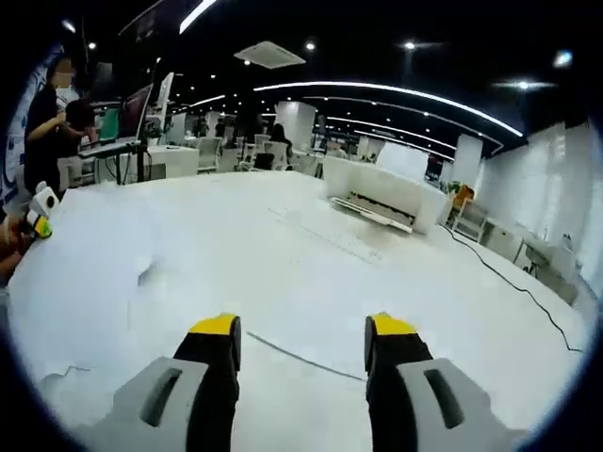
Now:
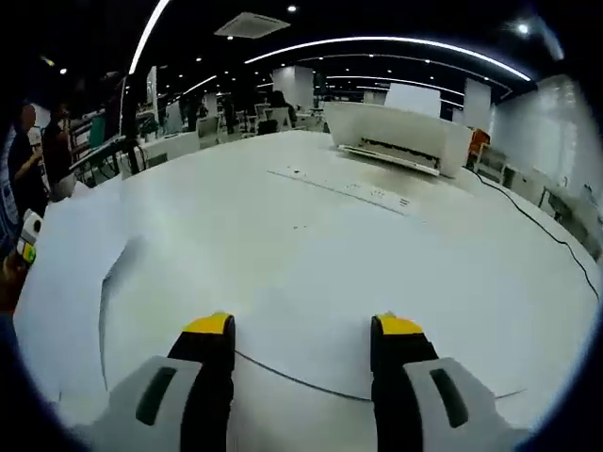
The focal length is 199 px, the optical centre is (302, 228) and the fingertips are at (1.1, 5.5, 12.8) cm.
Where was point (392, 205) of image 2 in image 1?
[367, 257]
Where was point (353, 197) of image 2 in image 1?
[337, 246]
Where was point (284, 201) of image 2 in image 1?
[281, 241]
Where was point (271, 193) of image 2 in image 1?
[271, 231]
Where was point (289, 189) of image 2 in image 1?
[285, 231]
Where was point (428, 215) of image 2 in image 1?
[397, 266]
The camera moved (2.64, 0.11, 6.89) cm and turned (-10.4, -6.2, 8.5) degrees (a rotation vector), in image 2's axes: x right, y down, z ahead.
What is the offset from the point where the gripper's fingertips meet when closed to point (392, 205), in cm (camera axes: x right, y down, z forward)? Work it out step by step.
Same point in image 1: (367, 257)
Lens distortion: small
Corrected for the turn = (367, 257) rotated by (10.4, 6.2, -8.5) degrees = (392, 209)
Parallax in y = 209 - 205 = 4 px, too small to triangulate
Depth ~ 26.0 cm
Right of the camera ~ 12.8 cm
Down from the camera ~ -3.2 cm
Offset = (right, down, depth) - fingertips = (12.8, -3.2, 26.0) - (1.1, 5.5, 12.8) = (11.7, -8.7, 13.2) cm
Is that point where the fingertips would close? no
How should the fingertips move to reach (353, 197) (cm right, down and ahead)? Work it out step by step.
Same point in image 1: (337, 246)
Lens distortion: small
Corrected for the turn = (337, 246) rotated by (10.4, 6.2, -8.5) degrees = (359, 203)
Parallax in x = 359 - 353 = 6 px, too small to triangulate
Depth ~ 27.9 cm
Right of the camera ~ 7.5 cm
Down from the camera ~ -4.5 cm
Offset = (right, down, depth) - fingertips = (7.5, -4.5, 27.9) - (1.1, 5.5, 12.8) = (6.4, -10.0, 15.1) cm
Is that point where the fingertips would close? no
